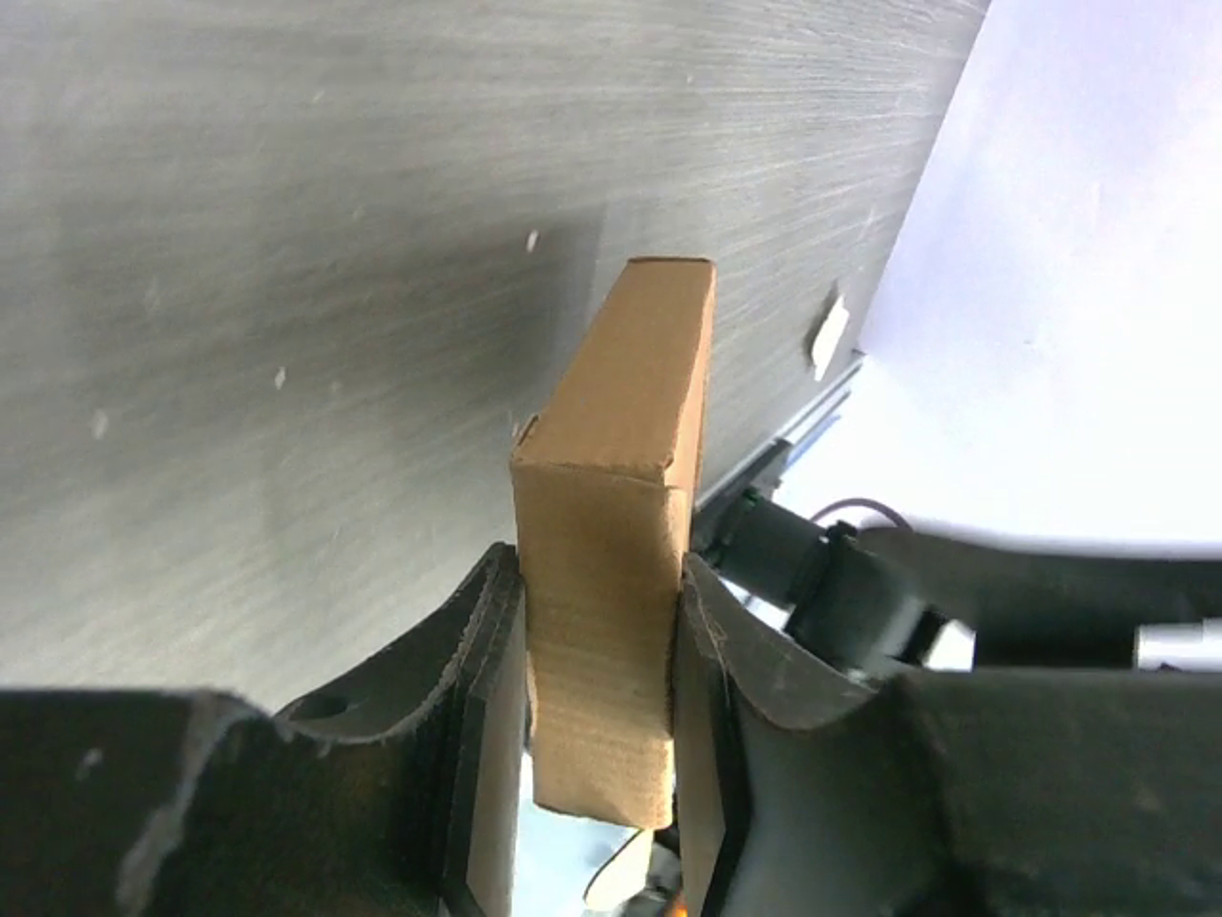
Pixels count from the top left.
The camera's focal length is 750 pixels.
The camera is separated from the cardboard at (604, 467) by 114 millimetres.
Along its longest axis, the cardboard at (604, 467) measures 124 millimetres.
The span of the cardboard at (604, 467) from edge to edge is 27 millimetres.
